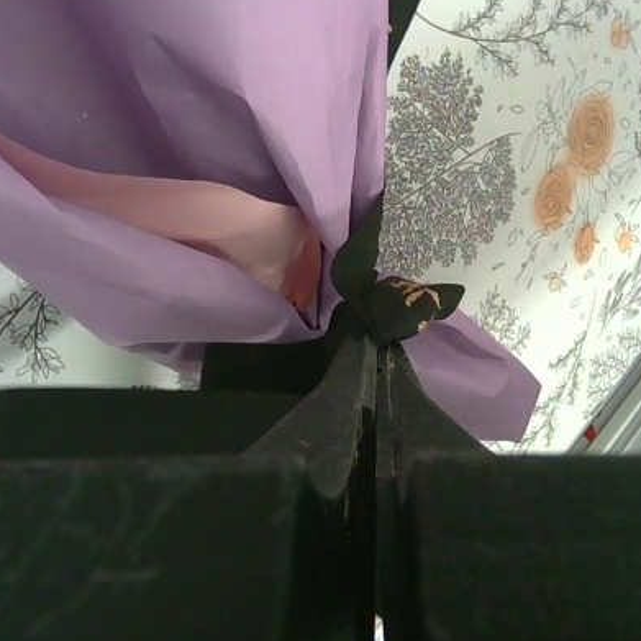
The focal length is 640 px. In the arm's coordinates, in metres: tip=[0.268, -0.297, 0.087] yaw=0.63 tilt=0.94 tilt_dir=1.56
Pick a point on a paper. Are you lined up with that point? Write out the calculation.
Paper: at (148, 71)
Spot straight below the gripper: (331, 333)
Error right in the image ≈ -0.041 m
Error up in the image ≈ 0.062 m
Image right, in the arm's axes = (cos(yaw), sin(yaw)) = (cos(0.63), sin(0.63)) = (0.808, 0.589)
Image up, in the arm's axes = (-sin(yaw), cos(yaw)) = (-0.589, 0.808)
Move = error right · image right + error up · image up = -0.041 · (0.808, 0.589) + 0.062 · (-0.589, 0.808) = (-0.070, 0.026) m
New position = tip + move = (0.268, -0.297) + (-0.070, 0.026) = (0.198, -0.271) m
Length of the move = √((-0.070)² + 0.026²) = 0.075 m
Lined up (within 0.02 m)? 0.075 ≥ 0.02, so no
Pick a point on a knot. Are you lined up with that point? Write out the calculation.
Knot: at (397, 304)
Spot straight below the gripper: (331, 333)
Error right in the image ≈ 0.002 m
Error up in the image ≈ 0.012 m
Image right, in the arm's axes = (cos(yaw), sin(yaw)) = (cos(0.63), sin(0.63)) = (0.808, 0.589)
Image up, in the arm's axes = (-sin(yaw), cos(yaw)) = (-0.589, 0.808)
Move = error right · image right + error up · image up = 0.002 · (0.808, 0.589) + 0.012 · (-0.589, 0.808) = (-0.005, 0.011) m
New position = tip + move = (0.268, -0.297) + (-0.005, 0.011) = (0.263, -0.286) m
Length of the move = √((-0.005)² + 0.011²) = 0.012 m
Lined up (within 0.02 m)? 0.012 < 0.02, so yes
